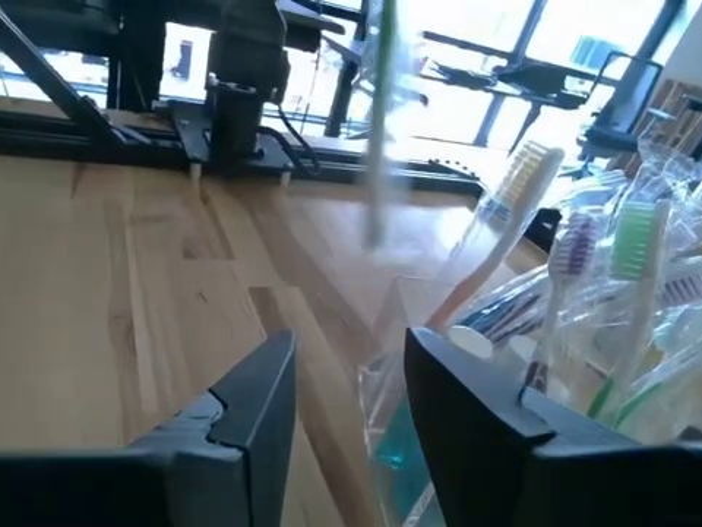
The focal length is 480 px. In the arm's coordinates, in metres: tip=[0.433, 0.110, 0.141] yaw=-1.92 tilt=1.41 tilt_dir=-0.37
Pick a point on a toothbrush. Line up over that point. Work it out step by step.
Toothbrush: at (639, 248)
Spot straight below the gripper: below the image
Gap right in the image ~ 0.118 m
Gap up in the image ~ 0.077 m
Image right, in the arm's axes = (cos(yaw), sin(yaw)) = (cos(-1.92), sin(-1.92)) = (-0.342, -0.940)
Image up, in the arm's axes = (-sin(yaw), cos(yaw)) = (0.940, -0.342)
Move = gap right * image right + gap up * image up = 0.118 * (-0.342, -0.940) + 0.077 * (0.940, -0.342) = (0.032, -0.137) m
Target = tip + move = (0.433, 0.110) + (0.032, -0.137) = (0.465, -0.027) m
Length of the move = sqrt(0.032**2 + (-0.137)**2) = 0.141 m
Lined up to begin with (within 0.02 m)? 0.141 >= 0.02, so no
